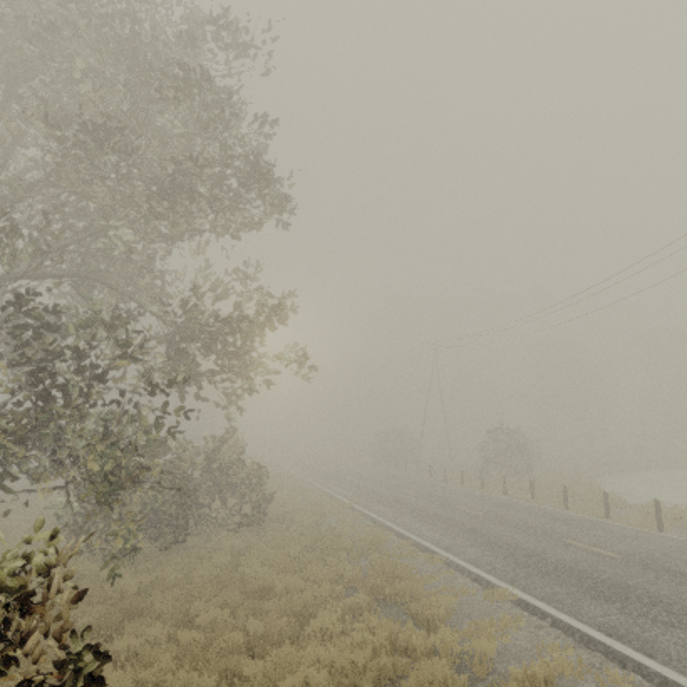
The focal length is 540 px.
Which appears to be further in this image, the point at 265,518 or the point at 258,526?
the point at 265,518

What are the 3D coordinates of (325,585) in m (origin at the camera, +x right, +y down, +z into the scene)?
(-0.30, 4.82, 11.15)

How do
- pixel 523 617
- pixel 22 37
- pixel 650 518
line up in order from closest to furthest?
pixel 523 617 < pixel 22 37 < pixel 650 518

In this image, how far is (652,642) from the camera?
8.41m

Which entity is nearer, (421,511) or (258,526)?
(258,526)

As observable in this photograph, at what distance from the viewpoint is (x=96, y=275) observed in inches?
549

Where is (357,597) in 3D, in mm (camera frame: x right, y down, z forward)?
(338, 5071, 11149)

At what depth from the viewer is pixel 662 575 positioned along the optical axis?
11.6 m

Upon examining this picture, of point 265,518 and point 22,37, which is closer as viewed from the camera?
point 22,37

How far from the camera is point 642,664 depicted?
782 cm

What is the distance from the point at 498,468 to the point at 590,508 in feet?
48.2

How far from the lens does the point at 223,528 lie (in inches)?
772

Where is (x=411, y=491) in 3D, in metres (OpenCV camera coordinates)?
(3.66, 7.65, 28.35)

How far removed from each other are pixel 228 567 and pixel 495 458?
83.4 ft

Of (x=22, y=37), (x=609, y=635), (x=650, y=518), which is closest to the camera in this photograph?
(x=609, y=635)

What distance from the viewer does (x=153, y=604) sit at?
11815mm

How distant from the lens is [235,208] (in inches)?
503

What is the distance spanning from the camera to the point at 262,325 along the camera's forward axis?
12869 mm

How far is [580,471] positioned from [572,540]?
23512 millimetres

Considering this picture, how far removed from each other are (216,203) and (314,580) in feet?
29.0

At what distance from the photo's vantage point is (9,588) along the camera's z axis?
152 inches
